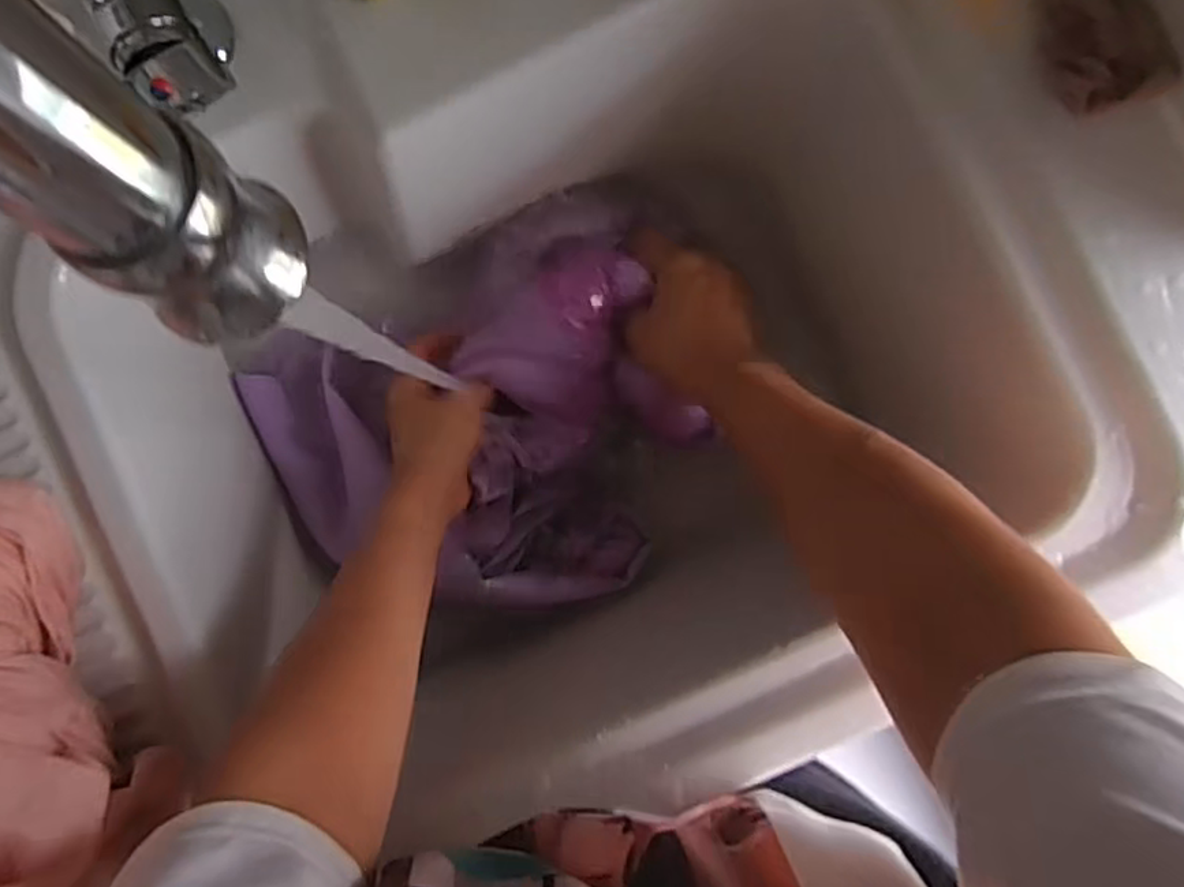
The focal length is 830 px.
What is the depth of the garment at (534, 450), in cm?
55.9
